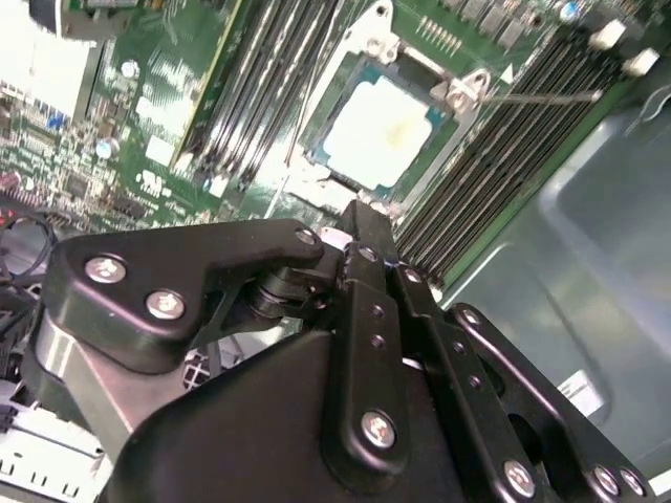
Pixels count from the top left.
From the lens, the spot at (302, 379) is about 75 mm away.
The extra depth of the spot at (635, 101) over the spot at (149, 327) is 127 mm.
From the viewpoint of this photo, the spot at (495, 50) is 192 mm away.
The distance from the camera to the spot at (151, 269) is 77 mm.
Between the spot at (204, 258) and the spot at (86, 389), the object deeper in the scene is the spot at (204, 258).
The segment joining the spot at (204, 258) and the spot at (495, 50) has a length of 174 mm.
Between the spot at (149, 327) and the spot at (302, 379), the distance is 28 mm.
